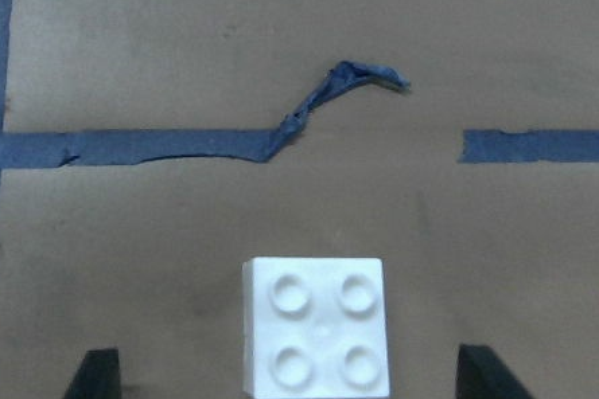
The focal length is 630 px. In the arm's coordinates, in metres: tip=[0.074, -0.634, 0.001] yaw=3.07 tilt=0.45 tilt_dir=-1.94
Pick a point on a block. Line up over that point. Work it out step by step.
Block: at (312, 311)
Where the gripper would land: (285, 368)
Offset right in the picture ~ 0.003 m
Offset up in the picture ~ 0.013 m
Picture right, in the arm's axes = (cos(yaw), sin(yaw)) = (cos(3.07), sin(3.07)) = (-0.997, 0.072)
Picture up, in the arm's axes = (-sin(yaw), cos(yaw)) = (-0.072, -0.997)
Move = offset right * picture right + offset up * picture up = 0.003 * (-0.997, 0.072) + 0.013 * (-0.072, -0.997) = (-0.004, -0.013) m
New position = tip + move = (0.074, -0.634) + (-0.004, -0.013) = (0.070, -0.647) m
Length of the move = sqrt((-0.004)**2 + (-0.013)**2) = 0.014 m
Lined up to begin with (within 0.02 m)? 0.014 < 0.02, so yes
